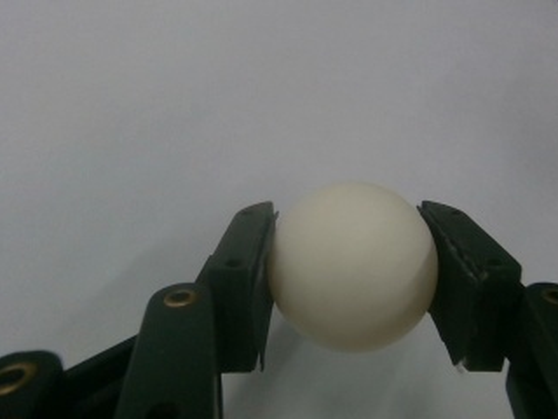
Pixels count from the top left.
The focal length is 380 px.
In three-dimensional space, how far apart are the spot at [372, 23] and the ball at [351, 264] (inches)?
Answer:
About 8.4 in.
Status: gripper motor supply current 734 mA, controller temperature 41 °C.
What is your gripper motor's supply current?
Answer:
734 mA
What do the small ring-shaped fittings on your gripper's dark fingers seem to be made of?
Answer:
Brass-coloured metal
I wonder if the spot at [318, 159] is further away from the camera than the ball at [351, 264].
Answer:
Yes.
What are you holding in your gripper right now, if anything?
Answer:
I'm holding a smooth, off-white ball between my two fingers.
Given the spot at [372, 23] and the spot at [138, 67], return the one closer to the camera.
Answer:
Closer: the spot at [138, 67]
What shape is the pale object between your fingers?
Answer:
Round, like a sphere
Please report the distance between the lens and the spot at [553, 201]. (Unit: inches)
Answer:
I'd estimate 6.8 in.
